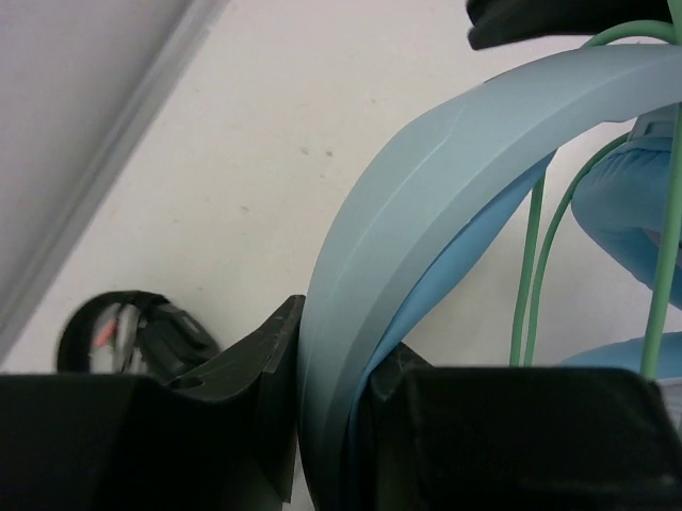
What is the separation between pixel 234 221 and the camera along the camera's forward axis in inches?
17.54

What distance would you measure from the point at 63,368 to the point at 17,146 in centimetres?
24.6

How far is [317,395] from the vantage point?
8.6 centimetres

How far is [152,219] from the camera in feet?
1.534

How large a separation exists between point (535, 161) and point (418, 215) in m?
0.022

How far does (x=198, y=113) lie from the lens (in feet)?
1.530

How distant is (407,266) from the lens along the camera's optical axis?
0.241 feet

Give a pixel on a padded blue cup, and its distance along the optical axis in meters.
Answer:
[629, 202], 0.130 meters

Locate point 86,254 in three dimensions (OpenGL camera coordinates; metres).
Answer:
(-0.301, 0.007, -0.483)

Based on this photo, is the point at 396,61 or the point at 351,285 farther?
the point at 396,61

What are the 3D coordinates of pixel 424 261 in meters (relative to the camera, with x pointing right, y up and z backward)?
(0.014, 0.000, -0.073)

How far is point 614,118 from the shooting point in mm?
72

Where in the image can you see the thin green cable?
(531,266)

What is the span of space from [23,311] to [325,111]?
0.441m

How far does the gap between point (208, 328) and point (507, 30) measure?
0.389m

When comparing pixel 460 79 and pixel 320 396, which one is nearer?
pixel 320 396

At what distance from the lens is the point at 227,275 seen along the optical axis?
442 millimetres

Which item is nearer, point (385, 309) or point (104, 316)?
point (385, 309)

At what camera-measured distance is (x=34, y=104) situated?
0.437 metres
